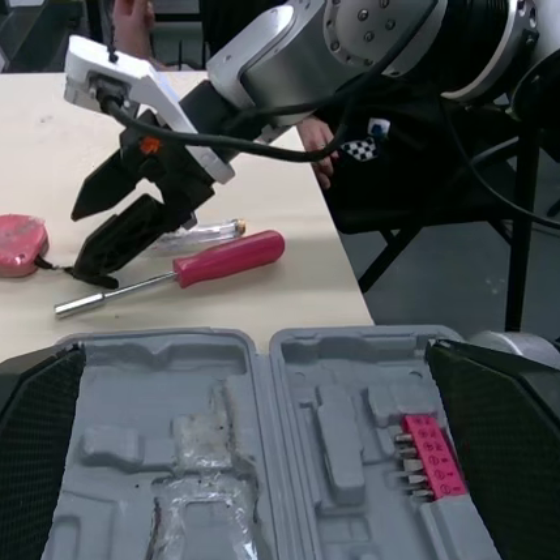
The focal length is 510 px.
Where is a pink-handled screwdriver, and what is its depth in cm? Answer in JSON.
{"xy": [255, 251], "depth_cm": 38.0}
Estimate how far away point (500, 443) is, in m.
0.077
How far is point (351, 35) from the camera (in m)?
0.270
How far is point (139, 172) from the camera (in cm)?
32.8
